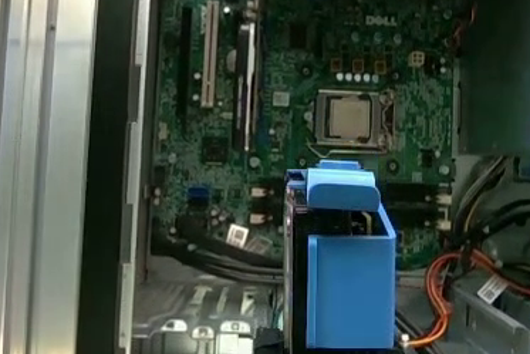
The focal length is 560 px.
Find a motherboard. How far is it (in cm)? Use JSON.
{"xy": [287, 73], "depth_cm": 46.3}
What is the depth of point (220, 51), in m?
0.456
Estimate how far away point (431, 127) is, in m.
0.467
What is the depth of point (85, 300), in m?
0.292
